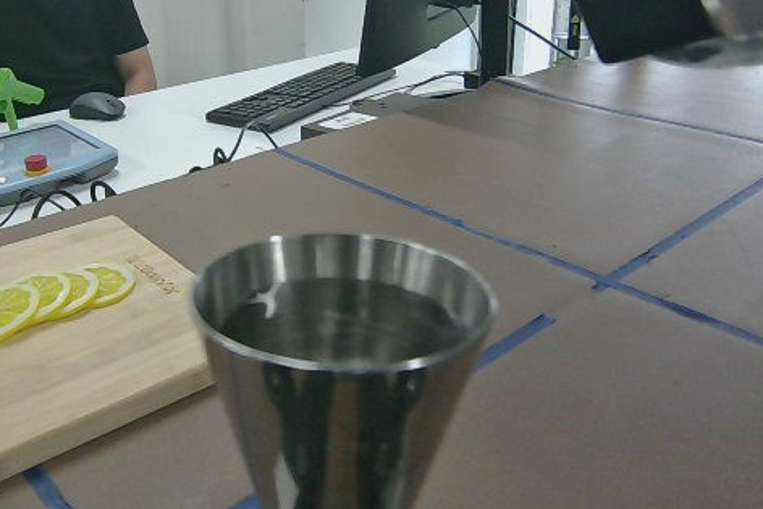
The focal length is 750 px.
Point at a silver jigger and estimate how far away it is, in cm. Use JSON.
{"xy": [343, 340], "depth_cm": 14.2}
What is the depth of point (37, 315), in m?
0.484
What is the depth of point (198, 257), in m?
0.607
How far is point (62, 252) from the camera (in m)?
0.585
